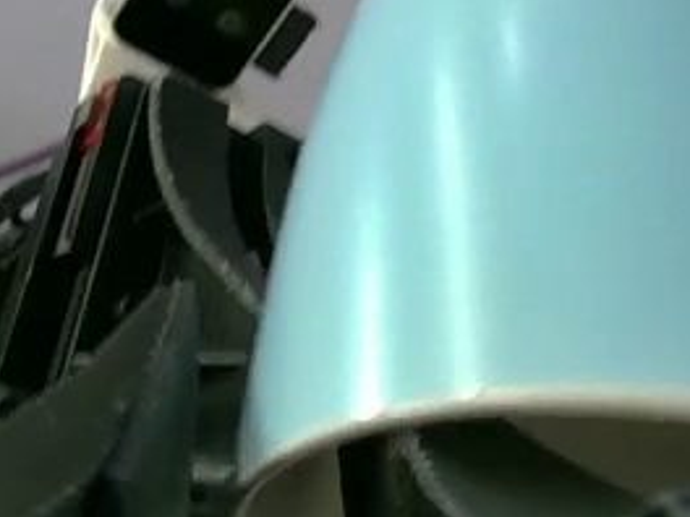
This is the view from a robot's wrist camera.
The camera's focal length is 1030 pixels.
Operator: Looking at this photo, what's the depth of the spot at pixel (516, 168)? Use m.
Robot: Depth: 0.104 m.
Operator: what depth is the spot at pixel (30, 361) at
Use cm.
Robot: Its depth is about 23.5 cm.
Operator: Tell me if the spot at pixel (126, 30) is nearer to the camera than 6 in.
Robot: no
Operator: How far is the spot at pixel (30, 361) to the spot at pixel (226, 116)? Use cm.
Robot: approx 7.7 cm
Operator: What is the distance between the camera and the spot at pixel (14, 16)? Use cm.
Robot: Close to 70.4 cm.
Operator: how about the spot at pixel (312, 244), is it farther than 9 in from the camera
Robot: no
